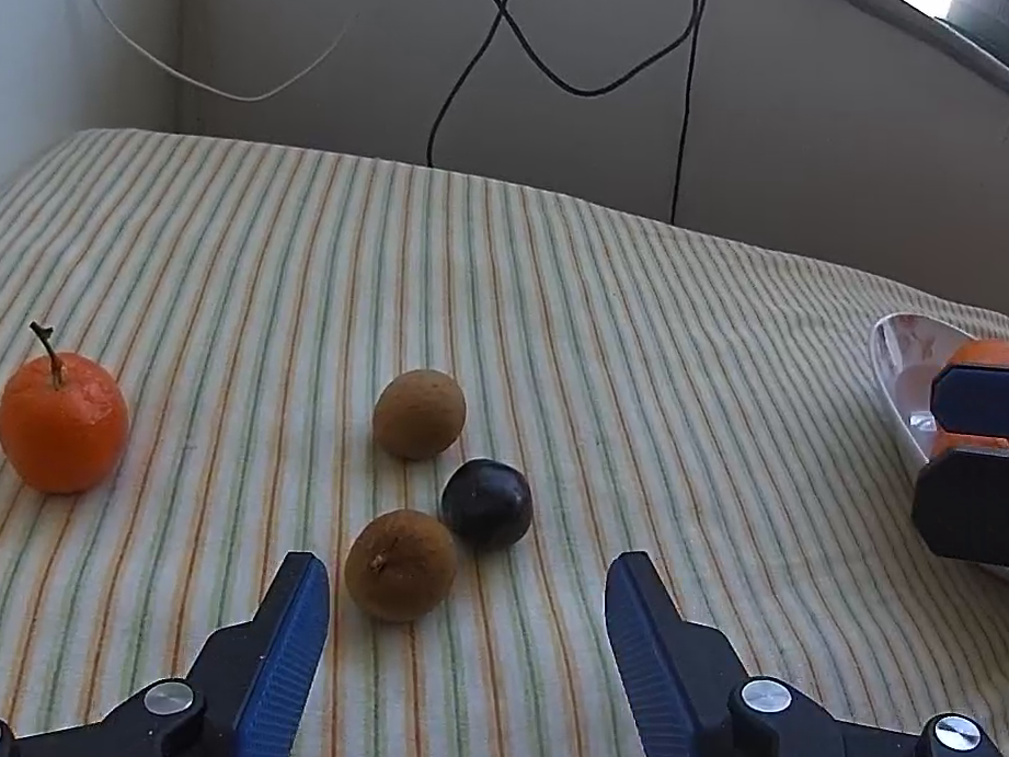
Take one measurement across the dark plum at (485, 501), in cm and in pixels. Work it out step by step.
True span ≈ 2.5 cm
Opposite edges: (454, 471), (522, 538)
Span in the image = √((522 - 454)² + (538 - 471)²) = 95 px
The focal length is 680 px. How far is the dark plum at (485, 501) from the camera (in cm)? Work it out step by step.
Distance = focal length · true span / span in the image = 680 · 2.5 / 95 = 17.9 cm
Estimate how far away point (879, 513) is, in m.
0.22
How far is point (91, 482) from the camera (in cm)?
15.6
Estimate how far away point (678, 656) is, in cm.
8.6
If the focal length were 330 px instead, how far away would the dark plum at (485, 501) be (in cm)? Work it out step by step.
Distance = focal length · true span / span in the image = 330 · 2.5 / 95 = 8.7 cm
